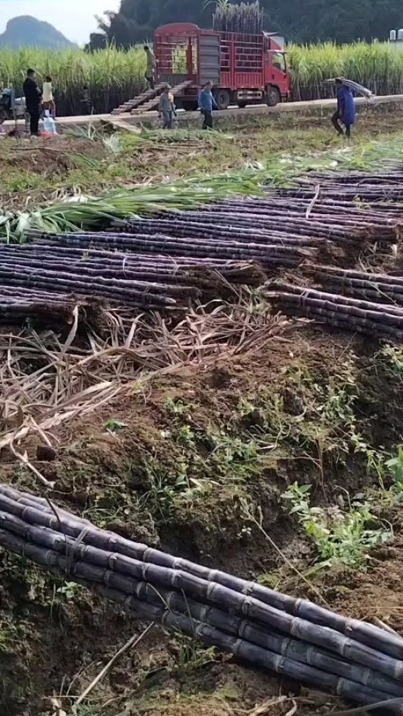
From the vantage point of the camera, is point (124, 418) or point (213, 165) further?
point (213, 165)

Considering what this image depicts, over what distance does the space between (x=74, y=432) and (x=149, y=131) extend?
10.1 meters

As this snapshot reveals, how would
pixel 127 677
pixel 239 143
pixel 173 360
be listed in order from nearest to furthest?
pixel 127 677, pixel 173 360, pixel 239 143

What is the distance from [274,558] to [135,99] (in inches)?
552

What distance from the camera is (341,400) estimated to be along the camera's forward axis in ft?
12.1

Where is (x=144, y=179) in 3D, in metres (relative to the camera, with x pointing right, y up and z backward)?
(-0.57, 1.80, -8.25)

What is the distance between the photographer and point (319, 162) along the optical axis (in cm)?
804

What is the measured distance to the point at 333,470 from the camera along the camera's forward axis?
3.39 meters

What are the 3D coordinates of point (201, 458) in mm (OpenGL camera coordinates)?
(-1, -392, -3204)

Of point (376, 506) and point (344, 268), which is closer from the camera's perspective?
point (376, 506)

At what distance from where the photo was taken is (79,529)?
2497 millimetres

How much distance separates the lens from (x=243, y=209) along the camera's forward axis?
20.1 ft

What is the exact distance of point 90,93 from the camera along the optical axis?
16.4 meters

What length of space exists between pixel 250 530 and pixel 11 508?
2.92 ft

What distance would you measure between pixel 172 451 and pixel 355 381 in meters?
1.07

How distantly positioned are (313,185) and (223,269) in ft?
8.79

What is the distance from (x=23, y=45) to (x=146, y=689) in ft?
51.3

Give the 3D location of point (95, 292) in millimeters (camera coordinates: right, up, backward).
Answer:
(-583, 360, -4530)

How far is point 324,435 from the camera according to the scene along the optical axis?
3443mm

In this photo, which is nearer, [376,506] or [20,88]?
[376,506]

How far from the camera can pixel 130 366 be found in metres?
3.87

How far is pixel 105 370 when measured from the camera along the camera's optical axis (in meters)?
3.84

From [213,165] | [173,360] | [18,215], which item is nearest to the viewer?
[173,360]
